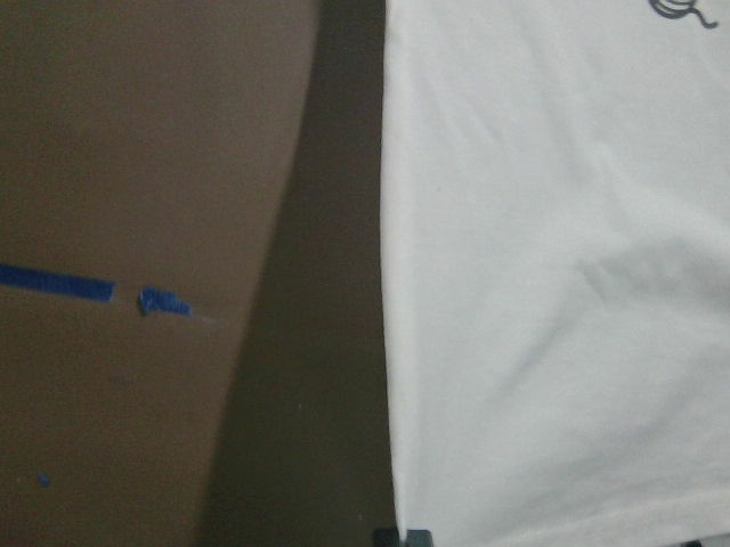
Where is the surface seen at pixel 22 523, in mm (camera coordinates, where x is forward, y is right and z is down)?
(247, -161, 116)

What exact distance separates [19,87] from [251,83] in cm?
10.4

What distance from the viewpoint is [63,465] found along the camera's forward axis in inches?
9.81

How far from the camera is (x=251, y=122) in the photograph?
255 mm

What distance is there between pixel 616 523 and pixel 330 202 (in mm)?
204

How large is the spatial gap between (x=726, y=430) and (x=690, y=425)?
0.063ft

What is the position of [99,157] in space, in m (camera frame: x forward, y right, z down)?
(0.248, -0.124, -0.056)

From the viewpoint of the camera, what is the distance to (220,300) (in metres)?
0.260

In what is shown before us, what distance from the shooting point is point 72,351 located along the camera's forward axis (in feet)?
0.816

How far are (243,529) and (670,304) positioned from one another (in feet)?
0.803

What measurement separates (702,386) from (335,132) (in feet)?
0.738

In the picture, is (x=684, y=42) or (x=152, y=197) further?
(x=684, y=42)

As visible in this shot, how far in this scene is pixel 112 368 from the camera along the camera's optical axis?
0.252 m

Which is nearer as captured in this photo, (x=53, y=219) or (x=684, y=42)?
(x=53, y=219)

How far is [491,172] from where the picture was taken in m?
0.261

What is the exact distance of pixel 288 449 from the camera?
0.271 meters

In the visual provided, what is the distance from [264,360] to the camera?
10.45 inches

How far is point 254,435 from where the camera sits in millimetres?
265

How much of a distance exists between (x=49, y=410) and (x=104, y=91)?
0.496 feet

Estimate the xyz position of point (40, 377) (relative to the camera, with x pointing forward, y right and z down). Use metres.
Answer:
(0.247, -0.151, 0.047)
